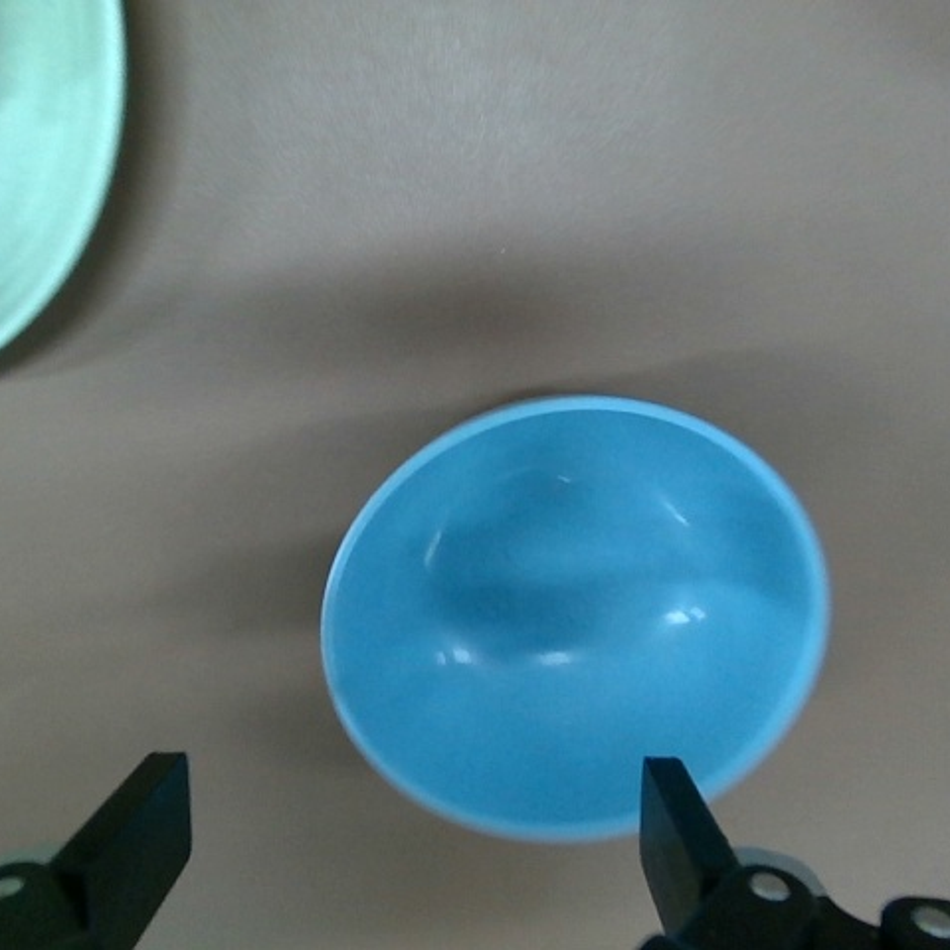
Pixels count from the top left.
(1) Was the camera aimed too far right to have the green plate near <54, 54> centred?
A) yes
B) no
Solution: A
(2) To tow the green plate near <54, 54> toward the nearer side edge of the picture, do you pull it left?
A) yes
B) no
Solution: A
